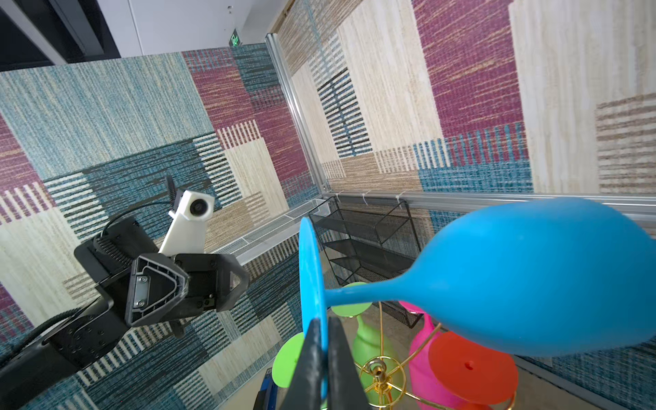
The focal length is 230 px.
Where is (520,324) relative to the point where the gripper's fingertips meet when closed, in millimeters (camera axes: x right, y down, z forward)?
(84, -2, 4)

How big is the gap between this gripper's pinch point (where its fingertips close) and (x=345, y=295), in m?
0.02

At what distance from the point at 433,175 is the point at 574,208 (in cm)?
44.3

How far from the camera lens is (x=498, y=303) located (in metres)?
0.10

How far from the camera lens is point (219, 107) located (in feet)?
2.38

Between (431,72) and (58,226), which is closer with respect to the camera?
(431,72)

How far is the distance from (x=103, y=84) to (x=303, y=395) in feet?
2.69

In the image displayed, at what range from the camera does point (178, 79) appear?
2.174 ft

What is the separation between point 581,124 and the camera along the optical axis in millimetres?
325

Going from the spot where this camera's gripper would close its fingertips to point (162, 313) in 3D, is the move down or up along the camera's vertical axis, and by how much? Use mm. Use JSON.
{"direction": "down", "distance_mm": 50}

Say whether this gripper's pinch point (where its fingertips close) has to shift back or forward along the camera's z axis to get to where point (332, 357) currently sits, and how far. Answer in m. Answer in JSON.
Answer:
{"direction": "back", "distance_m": 0.022}

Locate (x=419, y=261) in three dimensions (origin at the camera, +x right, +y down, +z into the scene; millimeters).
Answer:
(54, 31, 130)

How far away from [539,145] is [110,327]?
66.3 cm

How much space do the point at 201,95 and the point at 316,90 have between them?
0.35 m

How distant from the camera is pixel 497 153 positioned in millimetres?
420

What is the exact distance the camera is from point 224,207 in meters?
0.75

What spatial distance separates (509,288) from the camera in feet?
0.33

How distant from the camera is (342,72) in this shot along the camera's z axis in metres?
0.61

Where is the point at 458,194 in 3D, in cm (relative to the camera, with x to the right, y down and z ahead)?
(28.0, -1.6, 48.2)

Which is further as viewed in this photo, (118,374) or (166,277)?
(118,374)

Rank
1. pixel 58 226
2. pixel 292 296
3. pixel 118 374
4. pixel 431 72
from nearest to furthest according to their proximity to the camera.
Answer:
pixel 431 72, pixel 58 226, pixel 118 374, pixel 292 296

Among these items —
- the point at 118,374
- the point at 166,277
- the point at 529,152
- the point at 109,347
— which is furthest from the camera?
the point at 118,374

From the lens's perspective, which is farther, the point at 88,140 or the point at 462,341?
the point at 88,140

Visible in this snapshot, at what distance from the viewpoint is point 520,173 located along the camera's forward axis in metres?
0.41

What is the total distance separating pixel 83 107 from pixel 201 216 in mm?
555

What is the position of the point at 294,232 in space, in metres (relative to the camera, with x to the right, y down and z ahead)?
(-0.099, 0.096, 0.776)

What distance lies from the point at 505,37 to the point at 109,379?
43.34 inches
